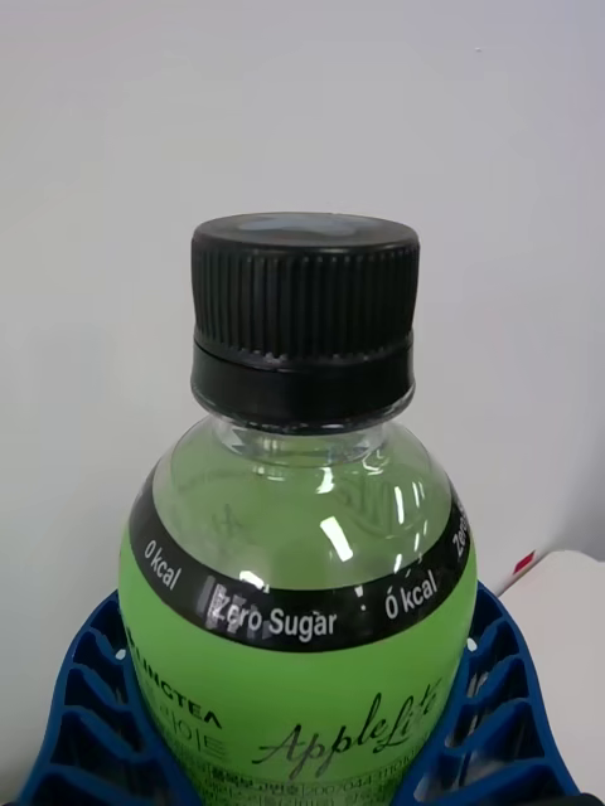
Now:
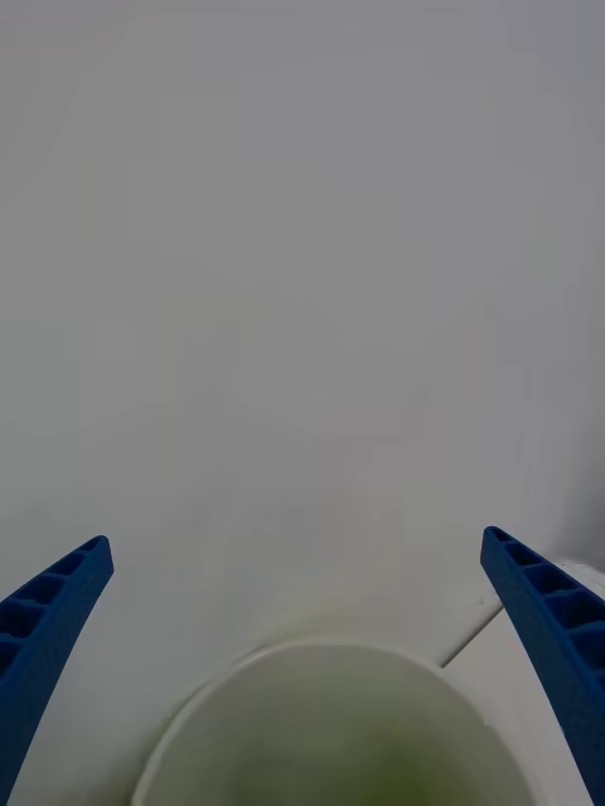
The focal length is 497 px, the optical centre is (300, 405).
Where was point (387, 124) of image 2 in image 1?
[390, 85]
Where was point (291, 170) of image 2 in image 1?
[290, 127]
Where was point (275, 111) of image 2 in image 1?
[274, 66]
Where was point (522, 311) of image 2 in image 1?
[531, 288]
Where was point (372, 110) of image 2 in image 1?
[375, 70]
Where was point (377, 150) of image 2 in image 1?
[379, 111]
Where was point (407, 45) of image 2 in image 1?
[413, 5]
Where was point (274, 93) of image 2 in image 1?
[273, 47]
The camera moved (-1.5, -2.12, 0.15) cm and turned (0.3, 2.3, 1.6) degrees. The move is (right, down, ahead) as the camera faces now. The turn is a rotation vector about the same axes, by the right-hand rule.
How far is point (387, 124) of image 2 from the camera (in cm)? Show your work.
In image 1: (390, 85)
Lens distortion: small
With the camera's turn undone = (390, 85) rotated by (-0.3, -2.3, -1.6) degrees = (360, 89)
Parallax in y = 89 − 124 = -35 px
Pixels from centre = 89 − 405 = -316 px
Depth = (focal length × move down − pixels from centre × move ahead) / parallax = (497 × (-2.12) − (-316) × 0.15) / (-35) = (-1053.64 − (-47.4)) / (-35) = -1006.24 / (-35) = 28.7 cm
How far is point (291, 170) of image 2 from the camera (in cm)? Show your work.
In image 1: (290, 127)
Lens distortion: small
With the camera's turn undone = (290, 127) rotated by (-0.3, -2.3, -1.6) degrees = (262, 131)
Parallax in y = 131 − 170 = -39 px
Pixels from centre = 131 − 405 = -274 px
Depth = (focal length × move down − pixels from centre × move ahead) / parallax = (497 × (-2.12) − (-274) × 0.15) / (-39) = (-1053.64 − (-41.1)) / (-39) = -1012.54 / (-39) = 26.0 cm
